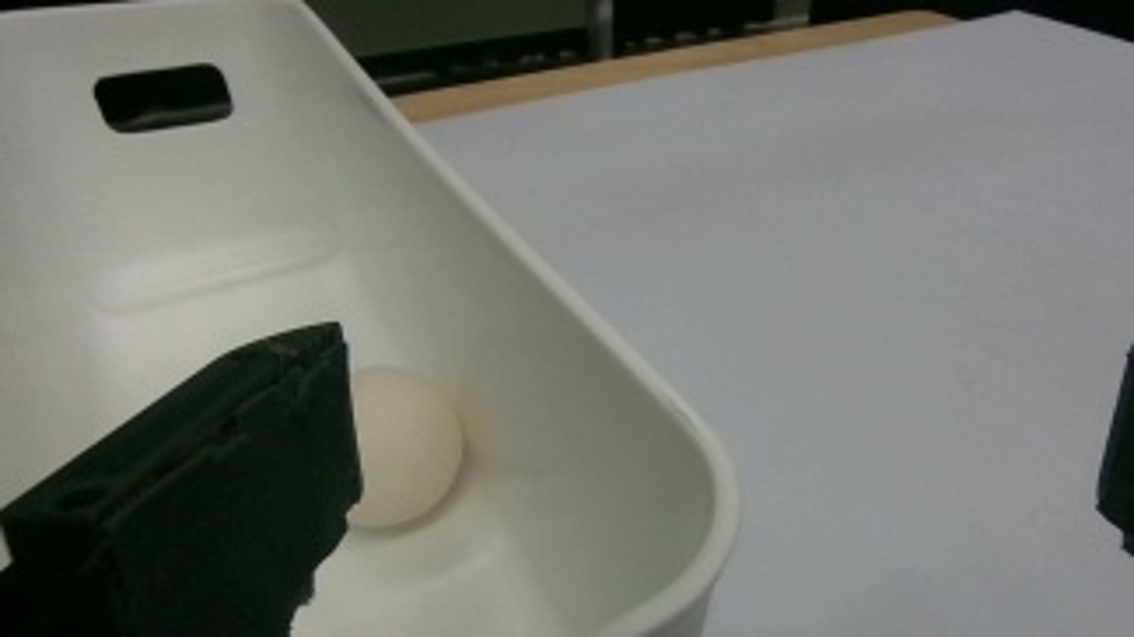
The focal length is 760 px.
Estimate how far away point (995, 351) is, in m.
0.28
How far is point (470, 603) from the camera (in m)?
0.18
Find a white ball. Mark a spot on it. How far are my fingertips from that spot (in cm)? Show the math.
Where the fingertips would meet: pixel (722, 379), depth ≈ 11.4 cm
White ball: pixel (407, 428), depth ≈ 19.2 cm
Ahead = object depth - fingertip depth = 19.2 - 11.4 = 7.8 cm
Right of the fingertips ≈ -7.3 cm
Down from the fingertips ≈ 1.8 cm
Straight-line distance = √(ahead² + right² + down²) = √(7.8² + (-7.3)² + 1.8²) = 10.8 cm
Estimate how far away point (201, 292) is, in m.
0.28
